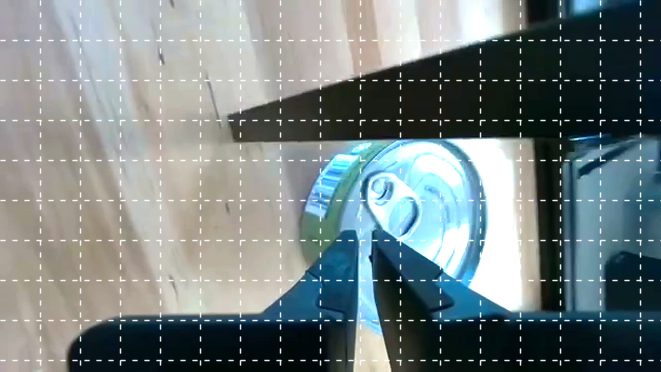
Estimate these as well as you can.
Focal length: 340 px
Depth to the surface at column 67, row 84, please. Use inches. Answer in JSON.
{"value_in": 4.0}
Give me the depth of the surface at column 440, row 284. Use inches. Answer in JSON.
{"value_in": 2.7}
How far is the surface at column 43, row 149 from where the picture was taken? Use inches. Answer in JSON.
{"value_in": 4.0}
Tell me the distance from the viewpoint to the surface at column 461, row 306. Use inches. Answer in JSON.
{"value_in": 2.4}
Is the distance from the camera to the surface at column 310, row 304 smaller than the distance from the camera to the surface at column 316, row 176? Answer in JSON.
{"value": true}
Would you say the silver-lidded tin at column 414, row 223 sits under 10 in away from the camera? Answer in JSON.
{"value": true}
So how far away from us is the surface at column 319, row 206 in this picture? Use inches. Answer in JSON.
{"value_in": 5.6}
